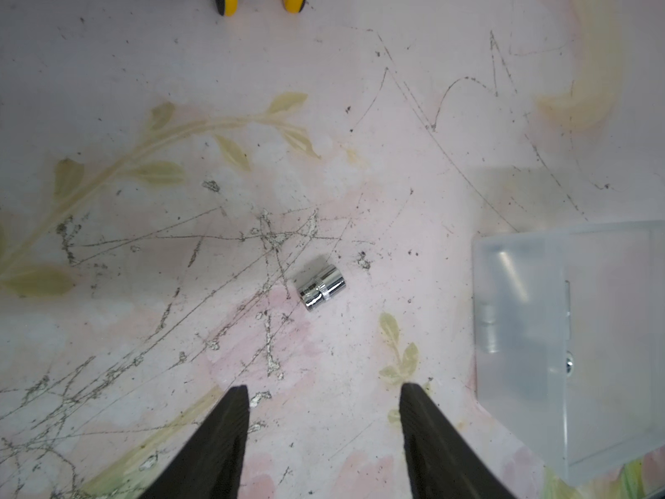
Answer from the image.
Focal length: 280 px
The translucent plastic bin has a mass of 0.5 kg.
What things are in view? There is a small shiny metal socket, a translucent plastic bin, two dark gripper fingers and some black and yellow tips on a scratched floral surface.
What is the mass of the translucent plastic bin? The translucent plastic bin has a mass of 0.5 kg.
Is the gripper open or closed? It is open.
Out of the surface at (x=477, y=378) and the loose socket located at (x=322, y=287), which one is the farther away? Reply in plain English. The surface at (x=477, y=378), I'd say.
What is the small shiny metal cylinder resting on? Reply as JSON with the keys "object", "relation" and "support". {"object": "small shiny metal cylinder", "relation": "on", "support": "scratched floral surface"}
